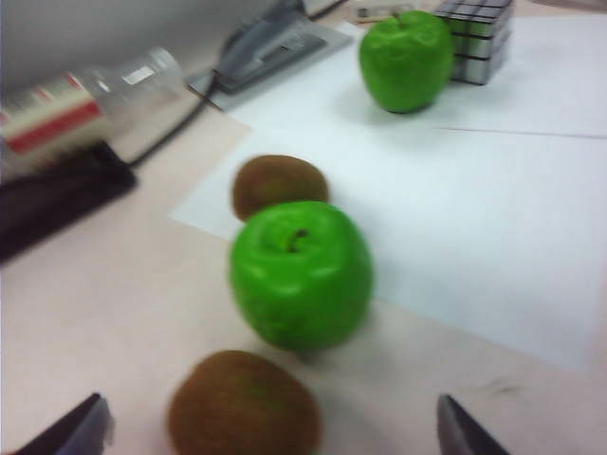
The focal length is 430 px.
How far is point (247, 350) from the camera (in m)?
0.258
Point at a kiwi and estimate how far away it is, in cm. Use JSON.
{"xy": [239, 405], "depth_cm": 18.3}
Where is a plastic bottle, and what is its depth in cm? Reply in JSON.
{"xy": [82, 108], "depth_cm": 40.3}
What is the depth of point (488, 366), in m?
0.225
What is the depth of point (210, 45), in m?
0.513
